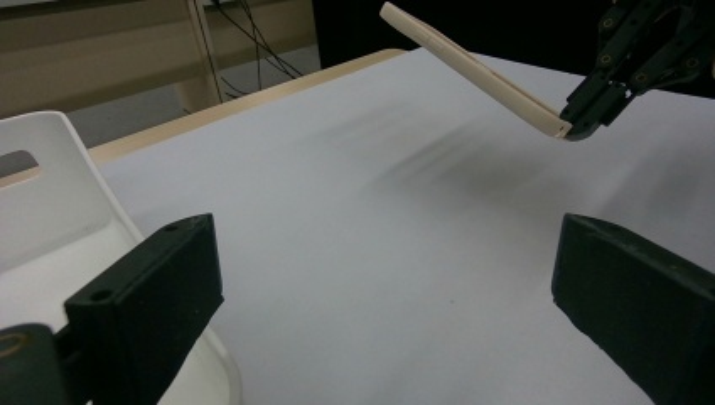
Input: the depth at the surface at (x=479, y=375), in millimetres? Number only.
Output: 190
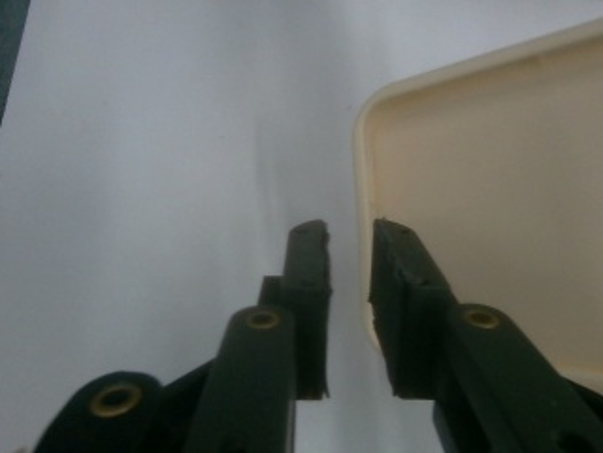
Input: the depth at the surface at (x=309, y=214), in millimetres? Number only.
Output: 179
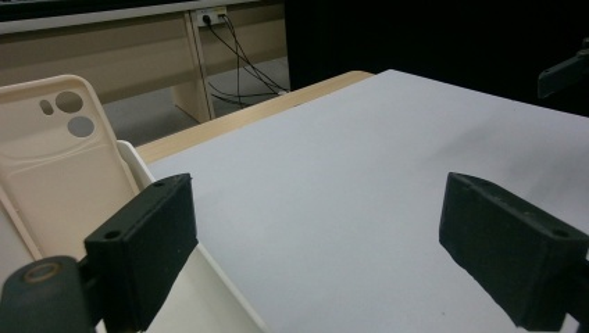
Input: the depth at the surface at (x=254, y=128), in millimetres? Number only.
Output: 473
